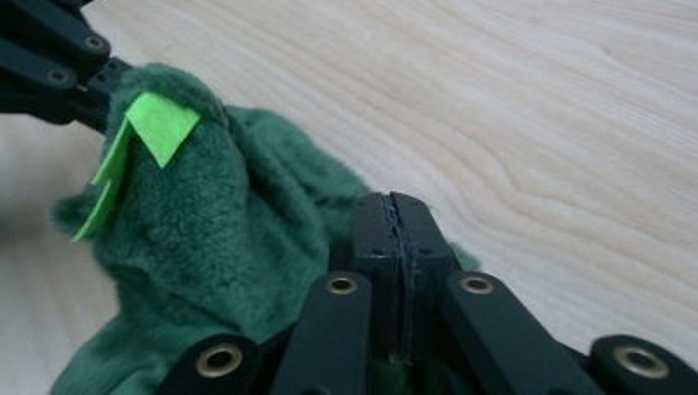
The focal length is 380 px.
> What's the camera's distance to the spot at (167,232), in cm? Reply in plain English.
From where the picture was taken, the spot at (167,232) is about 12.7 centimeters away.
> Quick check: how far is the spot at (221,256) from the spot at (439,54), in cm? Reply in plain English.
The straight-line distance between the spot at (221,256) and the spot at (439,54) is 18.3 centimeters.
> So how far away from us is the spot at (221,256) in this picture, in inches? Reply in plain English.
The depth of the spot at (221,256) is 5.1 inches.
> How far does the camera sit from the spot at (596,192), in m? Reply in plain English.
In this image, the depth of the spot at (596,192) is roughly 0.164 meters.
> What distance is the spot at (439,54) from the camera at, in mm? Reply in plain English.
The distance from the camera to the spot at (439,54) is 236 millimeters.
